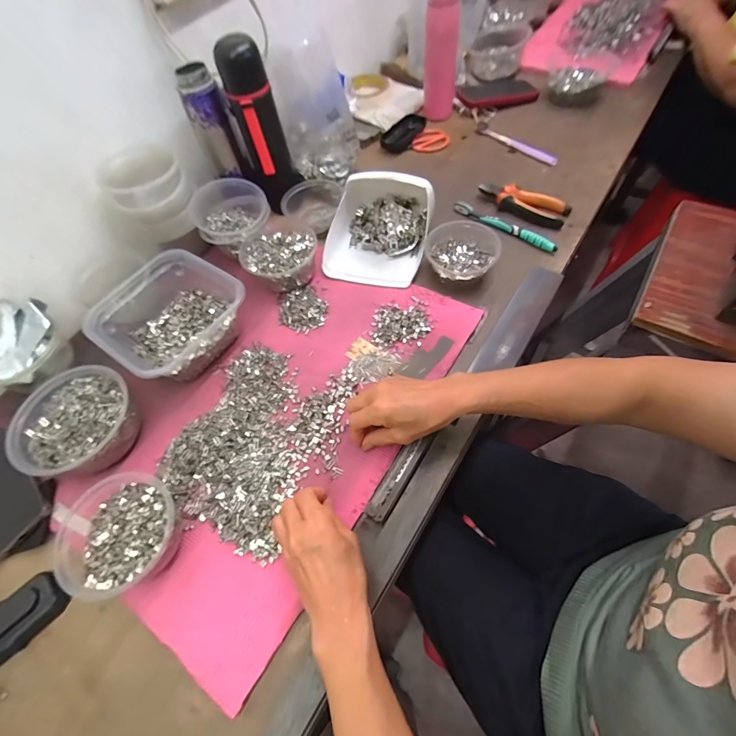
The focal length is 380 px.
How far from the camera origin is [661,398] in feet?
1.204

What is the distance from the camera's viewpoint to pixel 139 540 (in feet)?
1.243

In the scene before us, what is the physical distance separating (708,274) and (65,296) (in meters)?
0.985

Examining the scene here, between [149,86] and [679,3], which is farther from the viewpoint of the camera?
[679,3]

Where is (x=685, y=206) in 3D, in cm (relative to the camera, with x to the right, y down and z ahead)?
(55.0, -28.0, 66.4)

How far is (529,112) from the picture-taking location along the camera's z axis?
794mm

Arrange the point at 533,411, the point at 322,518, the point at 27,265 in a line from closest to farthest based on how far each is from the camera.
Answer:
the point at 322,518 < the point at 533,411 < the point at 27,265

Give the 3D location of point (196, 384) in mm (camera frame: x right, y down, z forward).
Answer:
(-234, 22, 525)

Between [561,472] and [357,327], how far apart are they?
0.371 metres

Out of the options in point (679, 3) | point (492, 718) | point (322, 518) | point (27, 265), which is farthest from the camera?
point (679, 3)

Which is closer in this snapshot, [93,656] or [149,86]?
[93,656]

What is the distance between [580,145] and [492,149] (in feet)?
0.545

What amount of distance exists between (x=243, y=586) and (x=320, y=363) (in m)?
0.271

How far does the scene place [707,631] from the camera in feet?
0.837

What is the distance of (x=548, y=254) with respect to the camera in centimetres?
59.8

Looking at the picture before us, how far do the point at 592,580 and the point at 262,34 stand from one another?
87.2 centimetres

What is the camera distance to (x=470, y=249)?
585mm

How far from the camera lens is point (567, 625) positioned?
426 millimetres

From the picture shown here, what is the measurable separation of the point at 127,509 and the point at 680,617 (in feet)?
1.614

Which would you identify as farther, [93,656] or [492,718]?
[492,718]

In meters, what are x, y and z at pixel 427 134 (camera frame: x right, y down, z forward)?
(0.120, -0.469, 0.772)

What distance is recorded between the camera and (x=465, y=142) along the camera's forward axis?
2.610 ft

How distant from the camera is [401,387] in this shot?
40.9cm
